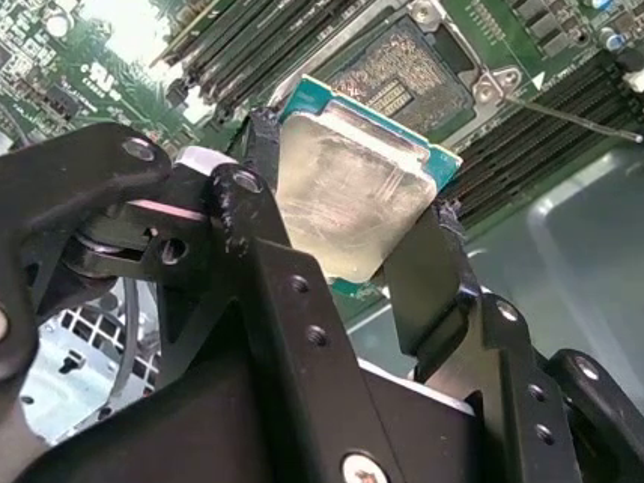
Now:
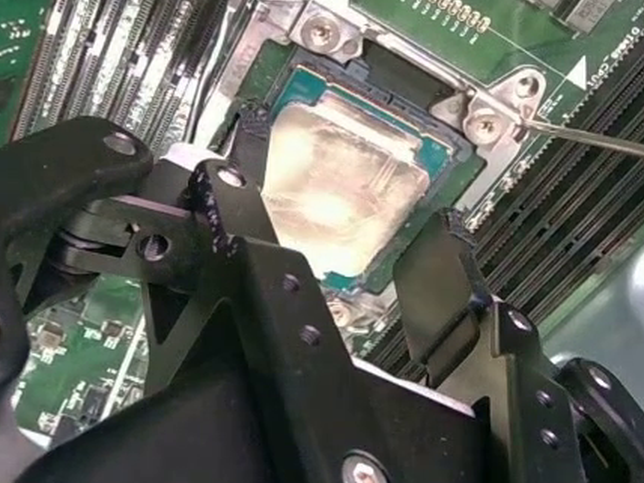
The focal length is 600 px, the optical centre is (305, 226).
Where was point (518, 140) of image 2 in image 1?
[498, 106]
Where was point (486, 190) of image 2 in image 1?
[469, 133]
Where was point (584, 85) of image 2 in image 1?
[539, 87]
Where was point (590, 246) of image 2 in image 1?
[514, 183]
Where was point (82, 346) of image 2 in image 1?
hidden
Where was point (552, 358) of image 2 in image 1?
[473, 251]
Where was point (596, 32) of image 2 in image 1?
[554, 59]
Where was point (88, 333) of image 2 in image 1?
hidden
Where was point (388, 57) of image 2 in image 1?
[448, 39]
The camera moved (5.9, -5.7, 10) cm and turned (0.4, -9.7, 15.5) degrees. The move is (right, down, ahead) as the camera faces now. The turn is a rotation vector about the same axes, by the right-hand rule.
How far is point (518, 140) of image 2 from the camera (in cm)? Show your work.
Same point in image 1: (498, 106)
Lens distortion: small
Without the rotation = (498, 106) rotated by (-0.4, 9.7, -15.5) degrees = (573, 38)
Disparity in y = 38 - 140 = -102 px
Pixels from centre = 38 - 226 = -188 px
Depth = (focal length * move down - pixels from centre * move ahead) / disparity = (600 * (-5.7) - (-188) * 10) / (-102) = (-3420 - (-1880)) / (-102) = -1540 / (-102) = 15.1 cm
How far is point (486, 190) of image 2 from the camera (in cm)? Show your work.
Same point in image 1: (469, 133)
Lens distortion: small
Without the rotation = (469, 133) rotated by (-0.4, 9.7, -15.5) degrees = (550, 75)
Disparity in y = 75 - 190 = -115 px
Pixels from centre = 75 - 226 = -151 px
Depth = (focal length * move down - pixels from centre * move ahead) / disparity = (600 * (-5.7) - (-151) * 10) / (-115) = (-3420 - (-1510)) / (-115) = -1910 / (-115) = 16.6 cm
